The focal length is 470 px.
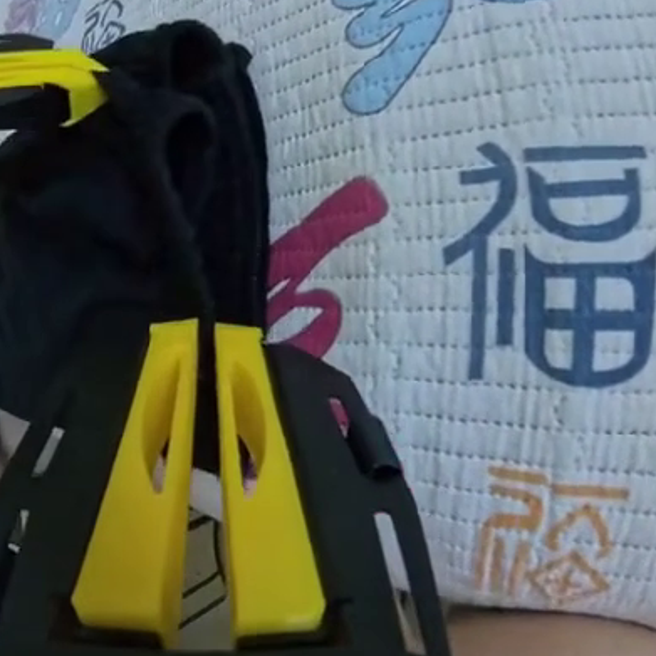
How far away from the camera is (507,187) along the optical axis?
0.629 feet

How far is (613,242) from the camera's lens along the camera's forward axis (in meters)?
0.17

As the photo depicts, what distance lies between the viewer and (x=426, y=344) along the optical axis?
211mm

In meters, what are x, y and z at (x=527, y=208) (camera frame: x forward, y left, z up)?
(0.188, -0.084, 0.048)

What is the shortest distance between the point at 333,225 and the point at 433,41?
4.05 inches

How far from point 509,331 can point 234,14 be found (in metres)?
0.25

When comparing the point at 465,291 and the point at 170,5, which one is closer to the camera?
the point at 465,291

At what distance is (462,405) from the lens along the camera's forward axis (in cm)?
20.4

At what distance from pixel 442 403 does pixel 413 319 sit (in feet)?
0.13

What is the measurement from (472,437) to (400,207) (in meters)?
0.10

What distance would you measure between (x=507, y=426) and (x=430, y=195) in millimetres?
104

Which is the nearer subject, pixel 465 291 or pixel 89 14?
pixel 465 291

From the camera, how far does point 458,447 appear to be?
8.06 inches

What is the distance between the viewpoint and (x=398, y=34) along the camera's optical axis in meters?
0.21

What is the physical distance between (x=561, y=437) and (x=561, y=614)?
9.1 centimetres

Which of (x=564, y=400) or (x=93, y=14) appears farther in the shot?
(x=93, y=14)

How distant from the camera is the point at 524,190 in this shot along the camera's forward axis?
0.618 ft

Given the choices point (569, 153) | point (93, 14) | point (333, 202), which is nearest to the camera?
point (569, 153)

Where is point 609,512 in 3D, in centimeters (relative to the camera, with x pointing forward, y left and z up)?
(17.2, -12.0, -7.2)

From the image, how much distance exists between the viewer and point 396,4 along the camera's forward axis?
0.686 feet

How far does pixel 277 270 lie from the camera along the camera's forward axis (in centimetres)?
25.6

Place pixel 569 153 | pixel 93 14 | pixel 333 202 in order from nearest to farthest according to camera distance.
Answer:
pixel 569 153, pixel 333 202, pixel 93 14

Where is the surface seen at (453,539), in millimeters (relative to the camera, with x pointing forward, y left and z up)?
(210, -63, -97)
